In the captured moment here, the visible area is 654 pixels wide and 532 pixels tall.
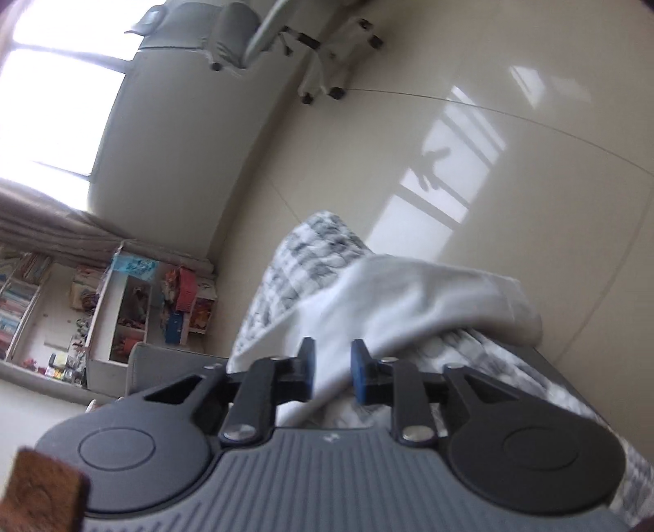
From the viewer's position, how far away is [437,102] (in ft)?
2.380

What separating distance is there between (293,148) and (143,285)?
1.340 metres

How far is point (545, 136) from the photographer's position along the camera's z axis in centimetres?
45.5

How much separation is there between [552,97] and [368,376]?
0.712 metres

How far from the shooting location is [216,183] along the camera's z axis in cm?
189.1

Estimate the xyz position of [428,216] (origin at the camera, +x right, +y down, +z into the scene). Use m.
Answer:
(0.236, -0.132, 0.688)

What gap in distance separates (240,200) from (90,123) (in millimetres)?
1226

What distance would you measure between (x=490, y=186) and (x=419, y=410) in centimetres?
62.5

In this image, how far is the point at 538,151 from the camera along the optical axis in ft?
1.538

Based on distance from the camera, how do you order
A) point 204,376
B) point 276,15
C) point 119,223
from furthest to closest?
point 119,223 > point 276,15 > point 204,376

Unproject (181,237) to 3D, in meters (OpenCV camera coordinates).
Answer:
(-1.050, -0.246, 1.982)

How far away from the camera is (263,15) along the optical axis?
126.9 cm

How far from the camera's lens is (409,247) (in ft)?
2.354

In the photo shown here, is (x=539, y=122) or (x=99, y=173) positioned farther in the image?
(x=99, y=173)

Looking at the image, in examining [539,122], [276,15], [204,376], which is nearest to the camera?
[204,376]

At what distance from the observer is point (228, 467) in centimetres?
4.5

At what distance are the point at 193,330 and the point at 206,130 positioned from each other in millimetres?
1339

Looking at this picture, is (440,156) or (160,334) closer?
(440,156)

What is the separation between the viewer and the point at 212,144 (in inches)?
68.50

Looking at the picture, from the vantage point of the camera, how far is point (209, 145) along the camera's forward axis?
5.685ft

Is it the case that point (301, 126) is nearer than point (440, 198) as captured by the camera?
No

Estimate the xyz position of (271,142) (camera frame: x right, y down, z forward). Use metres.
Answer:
(-0.363, -0.821, 1.780)

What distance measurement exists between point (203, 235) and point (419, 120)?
1.726 meters
